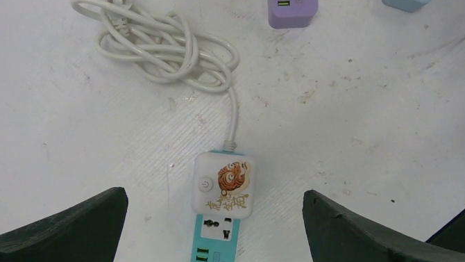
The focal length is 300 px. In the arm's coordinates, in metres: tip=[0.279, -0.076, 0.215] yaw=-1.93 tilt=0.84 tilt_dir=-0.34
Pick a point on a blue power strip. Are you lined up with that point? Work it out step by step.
Blue power strip: pixel (214, 251)
Spot straight below the gripper: (221, 174)
Offset right in the picture ≈ -0.010 m
Offset up in the picture ≈ -0.092 m
Picture right, in the arm's axes = (cos(yaw), sin(yaw)) = (cos(-1.93), sin(-1.93)) = (-0.352, -0.936)
Picture up, in the arm's axes = (-sin(yaw), cos(yaw)) = (0.936, -0.352)
Move = offset right × picture right + offset up × picture up = -0.010 × (-0.352, -0.936) + (-0.092) × (0.936, -0.352) = (-0.083, 0.042) m
Goal = tip + move = (0.279, -0.076) + (-0.083, 0.042) = (0.196, -0.034) m
Distance to move = √((-0.083)² + 0.042²) = 0.093 m
Lined up (within 0.02 m)? 0.093 ≥ 0.02, so no
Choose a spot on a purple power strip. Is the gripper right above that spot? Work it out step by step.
Purple power strip: pixel (291, 19)
Spot straight below the gripper: (221, 174)
Offset right in the picture ≈ 0.072 m
Offset up in the picture ≈ 0.163 m
Picture right, in the arm's axes = (cos(yaw), sin(yaw)) = (cos(-1.93), sin(-1.93)) = (-0.352, -0.936)
Picture up, in the arm's axes = (-sin(yaw), cos(yaw)) = (0.936, -0.352)
Move = offset right × picture right + offset up × picture up = 0.072 × (-0.352, -0.936) + 0.163 × (0.936, -0.352) = (0.127, -0.125) m
Goal = tip + move = (0.279, -0.076) + (0.127, -0.125) = (0.406, -0.201) m
Distance to move = √(0.127² + (-0.125)²) = 0.178 m
Lined up (within 0.02 m)? 0.178 ≥ 0.02, so no
